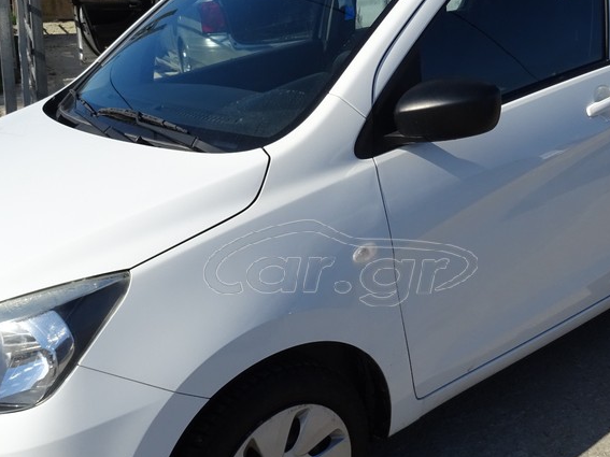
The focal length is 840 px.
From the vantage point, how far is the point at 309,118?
2358 millimetres

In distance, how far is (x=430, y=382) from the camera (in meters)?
2.61

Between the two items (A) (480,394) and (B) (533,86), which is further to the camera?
(A) (480,394)

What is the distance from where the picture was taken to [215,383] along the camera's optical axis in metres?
2.05

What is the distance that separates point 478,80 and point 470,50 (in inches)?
9.0

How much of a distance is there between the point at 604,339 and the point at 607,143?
122cm

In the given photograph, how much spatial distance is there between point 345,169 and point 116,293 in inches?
28.9

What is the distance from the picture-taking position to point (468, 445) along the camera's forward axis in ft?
10.0

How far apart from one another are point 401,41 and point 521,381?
1676 millimetres

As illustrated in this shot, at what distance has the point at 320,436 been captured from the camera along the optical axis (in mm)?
2349

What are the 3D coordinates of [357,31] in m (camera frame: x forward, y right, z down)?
(2.58, 0.16, -0.60)

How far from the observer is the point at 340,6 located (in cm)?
280

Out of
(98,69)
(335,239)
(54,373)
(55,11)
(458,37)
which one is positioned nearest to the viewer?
(54,373)

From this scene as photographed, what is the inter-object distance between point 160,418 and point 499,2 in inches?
69.8

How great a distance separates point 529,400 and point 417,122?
4.97 feet

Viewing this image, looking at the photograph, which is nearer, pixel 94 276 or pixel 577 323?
pixel 94 276

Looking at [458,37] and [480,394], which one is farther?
[480,394]

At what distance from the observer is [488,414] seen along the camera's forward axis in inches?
128

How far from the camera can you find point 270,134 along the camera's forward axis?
2364 millimetres

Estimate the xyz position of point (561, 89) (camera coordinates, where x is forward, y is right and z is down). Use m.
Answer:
(2.88, 0.89, -0.48)

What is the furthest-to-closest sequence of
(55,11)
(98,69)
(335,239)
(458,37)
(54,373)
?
1. (55,11)
2. (98,69)
3. (458,37)
4. (335,239)
5. (54,373)

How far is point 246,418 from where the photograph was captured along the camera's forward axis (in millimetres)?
2131

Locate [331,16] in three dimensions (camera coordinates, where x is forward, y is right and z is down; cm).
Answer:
(278, 9, -69)
